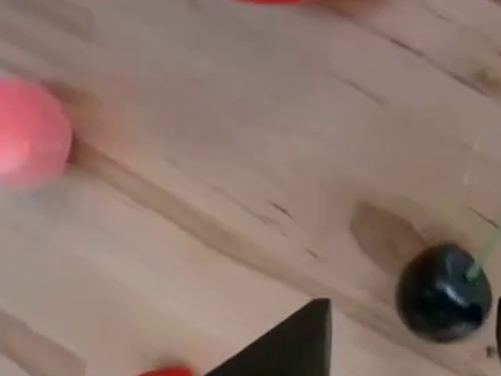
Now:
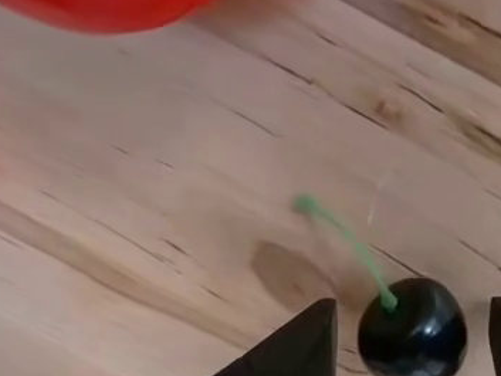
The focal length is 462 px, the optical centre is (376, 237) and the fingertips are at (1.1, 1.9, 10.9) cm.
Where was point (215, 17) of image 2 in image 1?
out of view
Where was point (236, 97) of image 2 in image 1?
[351, 69]
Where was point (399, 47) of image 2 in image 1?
out of view
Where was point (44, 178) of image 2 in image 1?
[172, 148]
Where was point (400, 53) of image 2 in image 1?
out of view
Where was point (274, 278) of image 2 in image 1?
[370, 238]
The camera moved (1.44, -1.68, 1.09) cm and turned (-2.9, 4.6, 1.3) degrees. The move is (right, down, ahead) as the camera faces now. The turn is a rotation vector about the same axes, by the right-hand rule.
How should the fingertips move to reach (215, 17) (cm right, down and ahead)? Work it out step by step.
Match in image 1: out of view, so can't triangulate
Depth by eye ≈ 9.5 cm
Right of the camera = (x - centre x) * depth / focal length = (215 - 376) * 9.5 / 462 = -3.3 cm
Down from the camera = (y - centre y) * depth / focal length = (17 - 237) * 9.5 / 462 = -4.5 cm
Offset = (right, down, depth) - fingertips = (-3.3, -4.5, 9.5) - (1.1, 1.9, 10.9) = (-4.4, -6.4, -1.4) cm
Between the fingers? no
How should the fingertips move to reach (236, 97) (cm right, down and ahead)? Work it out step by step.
Match in image 1: (351, 69)
Lens distortion: small
Corrected for the turn = (351, 69) rotated by (2.9, -4.6, -1.3) degrees = (308, 42)
Parallax in x = 308 - 236 = 72 px
Pixels from centre = 308 - 376 = -68 px
Depth = (focal length * move right - pixels from centre * move ahead) / parallax = (462 * 1.44 - (-68) * 1.09) / 72 = (665.28 - (-74.12)) / 72 = 739.4 / 72 = 10.3 cm
Right of the camera = (x - centre x) * depth / focal length = (236 - 376) * 10.3 / 462 = -3.1 cm
Down from the camera = (y - centre y) * depth / focal length = (97 - 237) * 10.3 / 462 = -3.1 cm
Offset = (right, down, depth) - fingertips = (-3.1, -3.1, 10.3) - (1.1, 1.9, 10.9) = (-4.2, -5.0, -0.6) cm
Between the fingers? no
